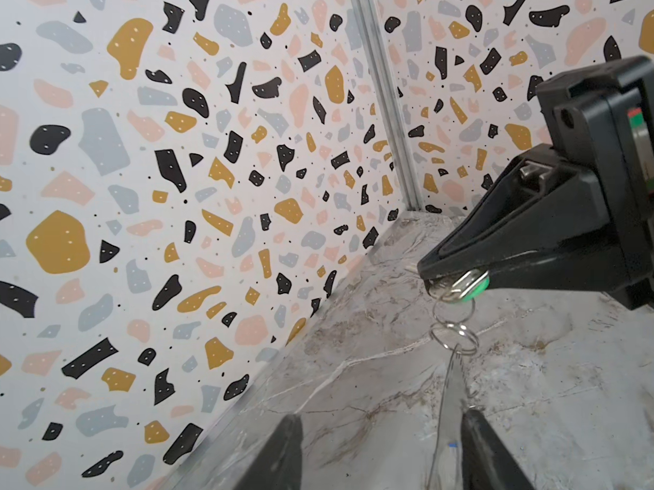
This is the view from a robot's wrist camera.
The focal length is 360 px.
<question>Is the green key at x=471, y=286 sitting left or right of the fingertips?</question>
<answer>Right.</answer>
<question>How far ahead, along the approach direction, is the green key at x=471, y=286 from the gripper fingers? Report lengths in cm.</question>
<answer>6 centimeters.</answer>
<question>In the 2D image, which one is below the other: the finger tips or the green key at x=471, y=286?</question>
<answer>The finger tips.</answer>
